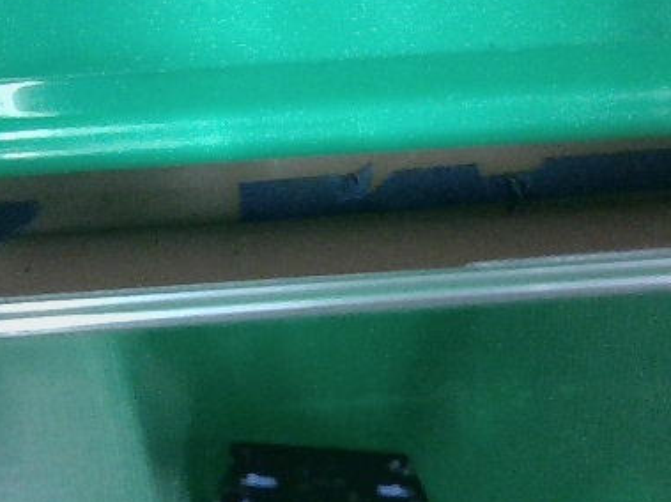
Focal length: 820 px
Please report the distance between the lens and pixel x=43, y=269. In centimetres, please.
It's about 20.2 cm away.

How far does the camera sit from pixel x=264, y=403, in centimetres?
Pixel x=264, y=403 sits about 14.5 cm away.

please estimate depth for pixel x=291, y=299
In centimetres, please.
14.3 cm from the camera.

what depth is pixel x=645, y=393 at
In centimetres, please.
15.1 cm from the camera.

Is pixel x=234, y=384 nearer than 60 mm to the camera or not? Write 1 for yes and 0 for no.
0

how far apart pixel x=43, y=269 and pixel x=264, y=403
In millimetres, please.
Around 87 mm, point to point.

